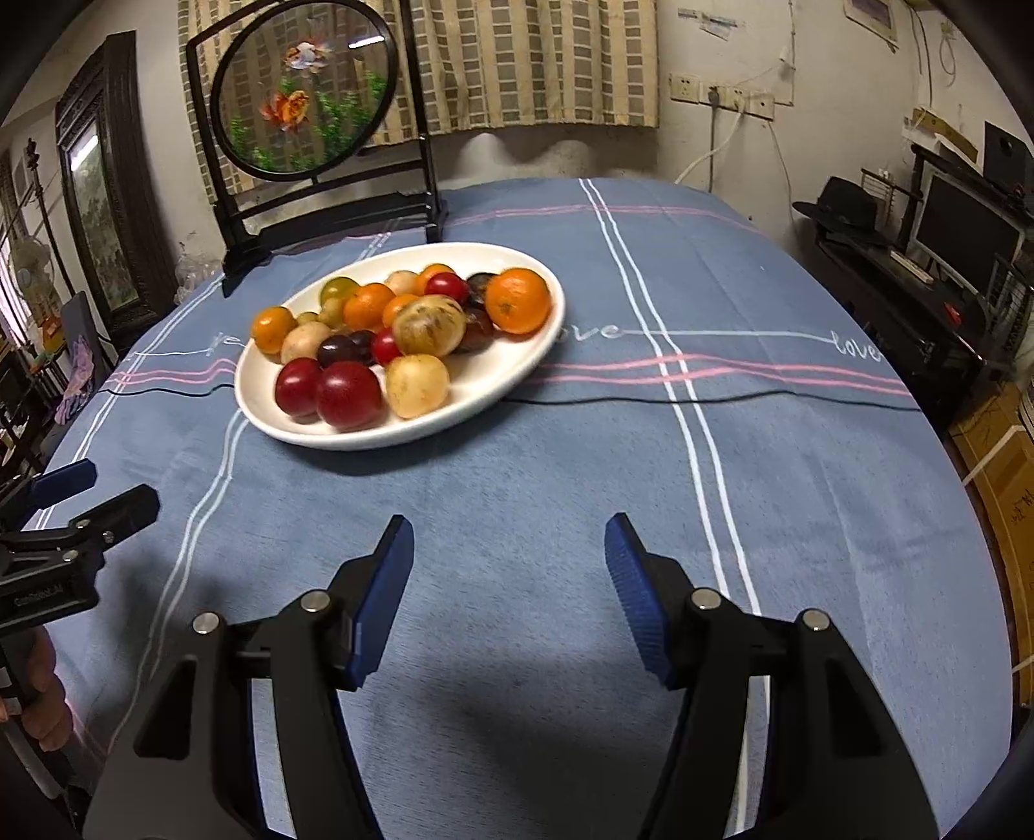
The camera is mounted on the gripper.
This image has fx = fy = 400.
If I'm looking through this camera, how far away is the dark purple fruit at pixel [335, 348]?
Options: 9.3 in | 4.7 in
9.3 in
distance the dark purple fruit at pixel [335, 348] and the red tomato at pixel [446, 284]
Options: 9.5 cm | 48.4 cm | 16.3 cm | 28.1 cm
9.5 cm
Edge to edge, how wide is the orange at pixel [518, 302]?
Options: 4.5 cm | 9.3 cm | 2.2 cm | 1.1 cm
4.5 cm
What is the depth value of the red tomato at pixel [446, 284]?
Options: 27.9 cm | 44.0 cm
27.9 cm
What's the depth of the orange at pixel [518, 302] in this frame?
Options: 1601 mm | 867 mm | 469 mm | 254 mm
254 mm
